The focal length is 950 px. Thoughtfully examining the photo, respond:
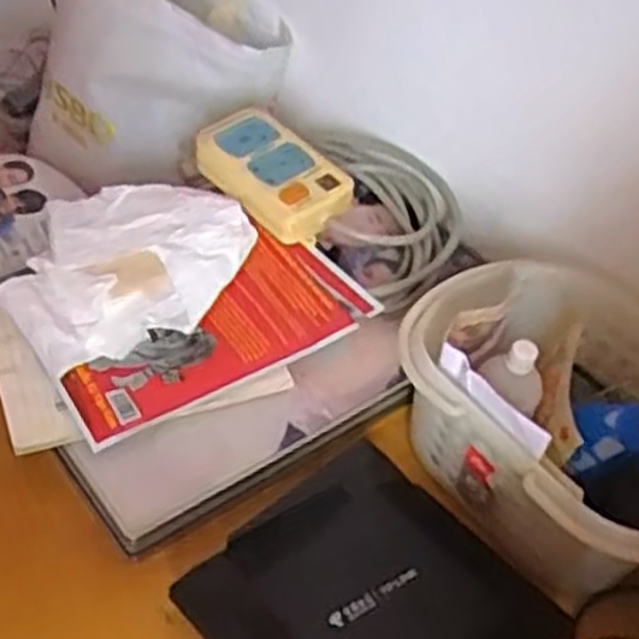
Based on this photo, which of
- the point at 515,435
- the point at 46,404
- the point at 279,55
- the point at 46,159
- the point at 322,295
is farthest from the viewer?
the point at 46,159

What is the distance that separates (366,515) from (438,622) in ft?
0.27

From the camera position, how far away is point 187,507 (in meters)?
0.61

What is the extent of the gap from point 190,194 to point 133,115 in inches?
7.97

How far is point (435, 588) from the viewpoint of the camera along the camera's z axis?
0.58m

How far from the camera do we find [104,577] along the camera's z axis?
600 millimetres

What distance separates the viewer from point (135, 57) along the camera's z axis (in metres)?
0.87

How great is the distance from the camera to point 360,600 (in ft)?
1.86

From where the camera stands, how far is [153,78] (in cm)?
88.5

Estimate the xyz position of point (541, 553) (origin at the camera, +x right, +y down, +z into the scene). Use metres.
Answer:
(0.137, 0.145, 0.607)

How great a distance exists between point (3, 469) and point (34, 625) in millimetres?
103

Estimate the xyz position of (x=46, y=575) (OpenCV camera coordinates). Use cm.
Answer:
(-17.6, 16.5, 59.6)

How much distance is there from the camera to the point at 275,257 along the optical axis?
742mm

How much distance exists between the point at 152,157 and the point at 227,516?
1.401ft

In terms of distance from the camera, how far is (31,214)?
35.87 inches

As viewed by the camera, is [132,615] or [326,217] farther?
[326,217]

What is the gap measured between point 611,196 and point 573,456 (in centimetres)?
62.7

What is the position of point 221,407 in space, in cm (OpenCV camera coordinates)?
(-6.8, 6.1, 65.8)

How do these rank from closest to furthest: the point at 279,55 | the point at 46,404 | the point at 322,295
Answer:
the point at 46,404 → the point at 322,295 → the point at 279,55

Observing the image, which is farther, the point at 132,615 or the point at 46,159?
the point at 46,159

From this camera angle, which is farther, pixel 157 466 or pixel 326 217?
pixel 326 217

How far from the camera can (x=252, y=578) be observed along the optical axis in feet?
1.87

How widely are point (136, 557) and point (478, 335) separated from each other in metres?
0.27
